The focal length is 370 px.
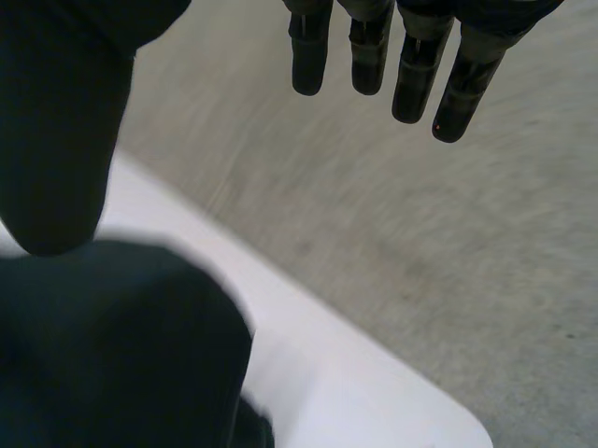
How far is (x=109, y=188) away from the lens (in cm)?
68.9

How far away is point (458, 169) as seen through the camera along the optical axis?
1.921 ft

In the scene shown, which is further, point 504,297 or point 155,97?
point 155,97

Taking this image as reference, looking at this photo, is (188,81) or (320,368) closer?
(320,368)

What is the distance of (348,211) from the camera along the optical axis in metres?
0.66

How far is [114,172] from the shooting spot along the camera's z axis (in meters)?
0.74

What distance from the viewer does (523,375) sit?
0.61m

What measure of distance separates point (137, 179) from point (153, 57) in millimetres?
246

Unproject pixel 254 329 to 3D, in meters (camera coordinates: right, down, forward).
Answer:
(-0.063, 0.167, 0.567)

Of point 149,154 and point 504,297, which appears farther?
point 149,154

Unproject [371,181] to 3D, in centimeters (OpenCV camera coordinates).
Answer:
(13.0, -6.8, 63.3)

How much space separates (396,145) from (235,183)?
308 mm

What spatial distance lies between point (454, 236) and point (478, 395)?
0.943ft

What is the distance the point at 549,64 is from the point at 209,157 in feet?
1.90

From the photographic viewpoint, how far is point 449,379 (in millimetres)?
649

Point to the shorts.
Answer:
[113,346]

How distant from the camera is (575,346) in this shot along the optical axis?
1.887 ft

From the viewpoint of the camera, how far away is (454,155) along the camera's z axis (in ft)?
1.92
